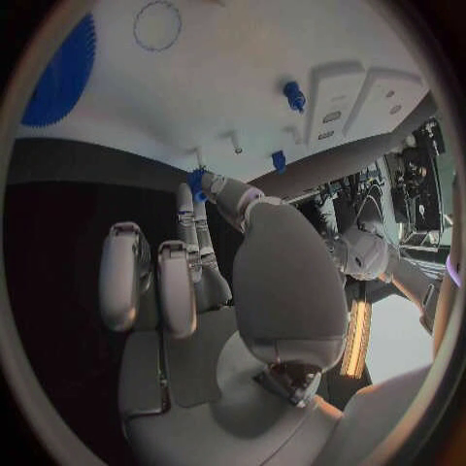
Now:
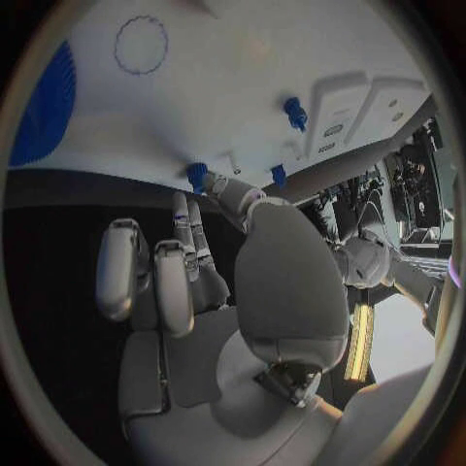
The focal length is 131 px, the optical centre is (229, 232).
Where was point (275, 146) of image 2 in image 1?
[275, 130]
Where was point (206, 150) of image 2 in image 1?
[208, 130]
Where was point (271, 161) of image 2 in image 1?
[271, 146]
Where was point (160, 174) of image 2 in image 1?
[163, 152]
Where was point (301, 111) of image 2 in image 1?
[300, 94]
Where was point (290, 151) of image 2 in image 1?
[290, 137]
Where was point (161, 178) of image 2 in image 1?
[164, 156]
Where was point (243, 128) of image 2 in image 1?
[244, 109]
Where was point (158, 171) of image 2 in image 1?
[161, 148]
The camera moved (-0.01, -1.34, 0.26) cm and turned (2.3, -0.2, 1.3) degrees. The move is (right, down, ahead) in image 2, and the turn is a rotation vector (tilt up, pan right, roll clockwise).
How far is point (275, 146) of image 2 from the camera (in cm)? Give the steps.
Match in image 1: (275, 130)
Lens distortion: too large to triangulate
Depth by eye ≈ 13.1 cm
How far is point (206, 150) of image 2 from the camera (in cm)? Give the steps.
Match in image 1: (208, 130)
Lens distortion: too large to triangulate
Depth by eye ≈ 11.0 cm
